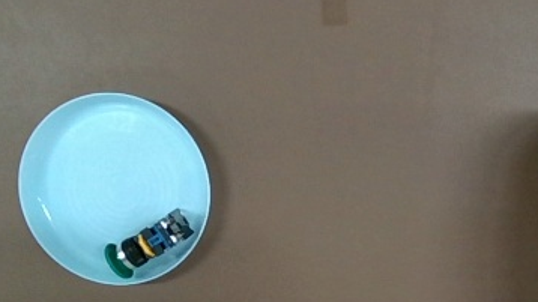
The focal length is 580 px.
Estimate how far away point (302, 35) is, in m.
0.550
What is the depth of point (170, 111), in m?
0.564
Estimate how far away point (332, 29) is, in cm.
54.8
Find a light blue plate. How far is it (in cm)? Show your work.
Position in the image: (108, 164)
Opposite edges: (18, 189), (209, 189)
Span in the image = 209 - 18 = 191 px
Real span ≈ 18.5 cm
Depth = focal length * real span / span in the image = 580 * 18.5 / 191 = 56.2 cm
